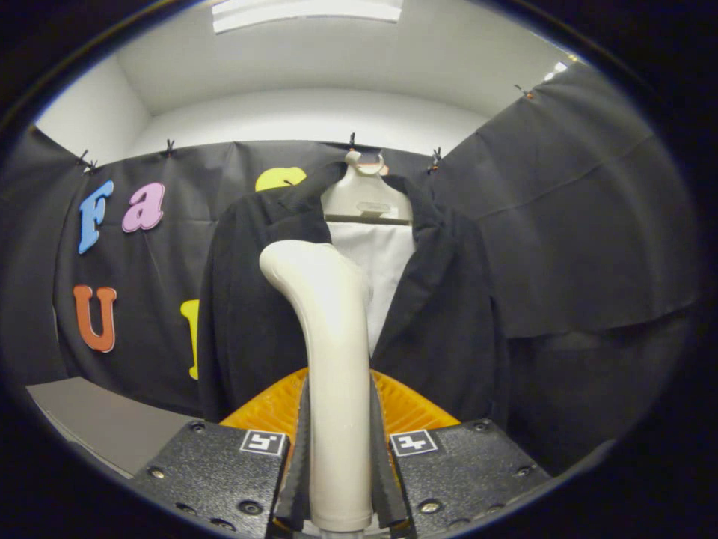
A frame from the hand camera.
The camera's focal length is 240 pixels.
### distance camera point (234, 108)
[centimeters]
About 91.5 cm.

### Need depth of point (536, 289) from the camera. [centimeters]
It's about 47.9 cm away.

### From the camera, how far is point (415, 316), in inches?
Roughly 10.8 in from the viewpoint.

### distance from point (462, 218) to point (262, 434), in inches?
~16.2 in

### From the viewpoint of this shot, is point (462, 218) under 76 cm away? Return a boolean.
True

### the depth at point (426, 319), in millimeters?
280 mm from the camera.

